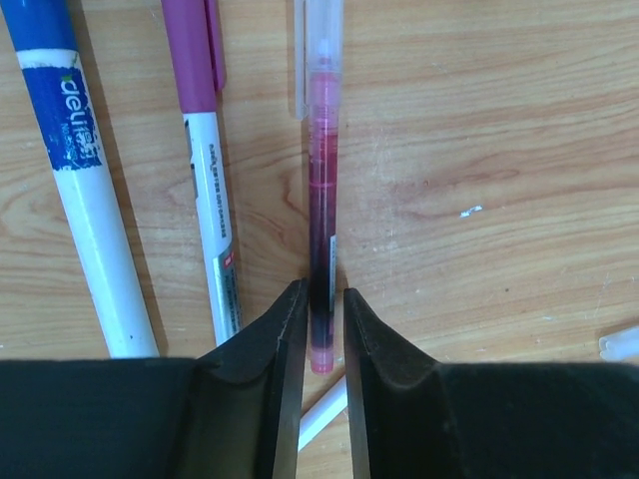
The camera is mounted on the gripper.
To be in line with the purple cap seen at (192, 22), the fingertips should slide 3.8 cm to the left.
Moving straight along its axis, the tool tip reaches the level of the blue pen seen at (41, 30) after 2.5 cm.
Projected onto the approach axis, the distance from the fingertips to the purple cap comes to 3.5 cm.
